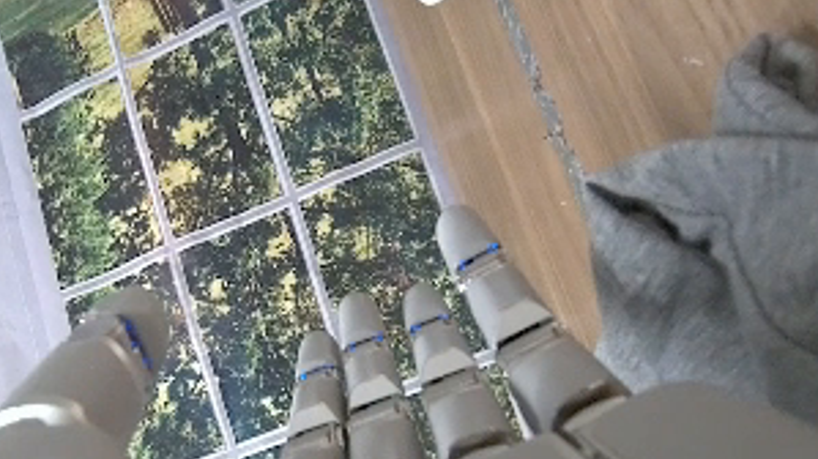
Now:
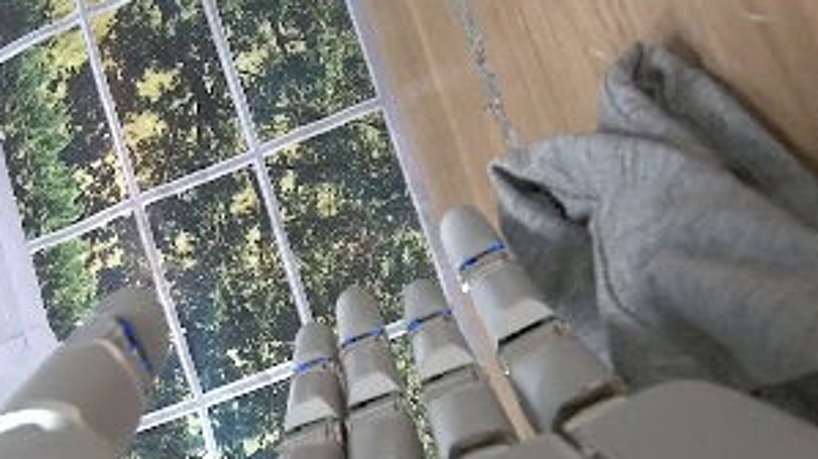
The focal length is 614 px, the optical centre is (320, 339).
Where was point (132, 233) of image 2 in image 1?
[165, 280]
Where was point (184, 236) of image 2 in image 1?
[218, 282]
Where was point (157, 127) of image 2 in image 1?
[192, 173]
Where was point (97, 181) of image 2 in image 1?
[131, 228]
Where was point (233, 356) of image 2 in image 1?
[268, 405]
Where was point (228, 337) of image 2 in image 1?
[263, 385]
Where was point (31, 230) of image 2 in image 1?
[66, 278]
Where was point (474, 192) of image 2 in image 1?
[526, 228]
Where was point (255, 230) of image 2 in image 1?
[291, 275]
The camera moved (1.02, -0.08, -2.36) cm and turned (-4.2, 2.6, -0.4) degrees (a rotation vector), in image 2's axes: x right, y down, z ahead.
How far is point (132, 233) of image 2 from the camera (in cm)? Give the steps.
Match in image 1: (165, 280)
Lens distortion: small, but non-square pixels can throw off triangulation
Depth by eye ~ 62.7 cm
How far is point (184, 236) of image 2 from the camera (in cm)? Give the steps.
Match in image 1: (218, 282)
Lens distortion: small
With the camera's turn undone = (218, 282) rotated by (4.2, -2.6, 0.4) degrees = (189, 235)
Parallax in x = 189 - 184 = 5 px, too small to triangulate
Depth by eye ~ 61.8 cm
